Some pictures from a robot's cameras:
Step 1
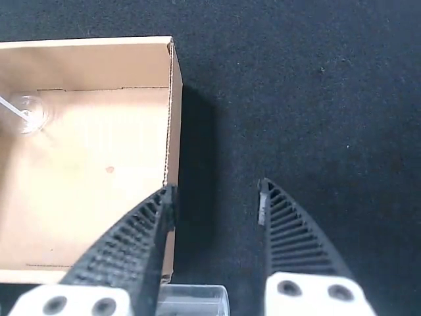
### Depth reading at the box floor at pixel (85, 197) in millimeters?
209 mm

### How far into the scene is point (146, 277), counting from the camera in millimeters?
89 mm

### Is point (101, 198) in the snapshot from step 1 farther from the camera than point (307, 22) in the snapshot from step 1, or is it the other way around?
Point (307, 22) in the snapshot from step 1

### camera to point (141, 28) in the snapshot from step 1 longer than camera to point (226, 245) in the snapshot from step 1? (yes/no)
Yes

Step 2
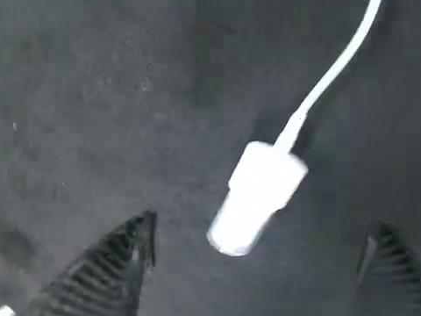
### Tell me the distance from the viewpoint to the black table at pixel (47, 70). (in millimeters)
145 mm

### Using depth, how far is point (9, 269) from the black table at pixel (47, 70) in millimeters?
91 mm

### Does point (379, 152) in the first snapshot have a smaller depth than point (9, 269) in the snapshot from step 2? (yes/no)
No

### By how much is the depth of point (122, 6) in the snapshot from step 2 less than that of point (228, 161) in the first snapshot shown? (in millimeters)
76 mm

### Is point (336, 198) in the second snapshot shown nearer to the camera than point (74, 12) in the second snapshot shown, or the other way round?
Point (74, 12) in the second snapshot shown

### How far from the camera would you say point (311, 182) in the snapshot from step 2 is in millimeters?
158 mm

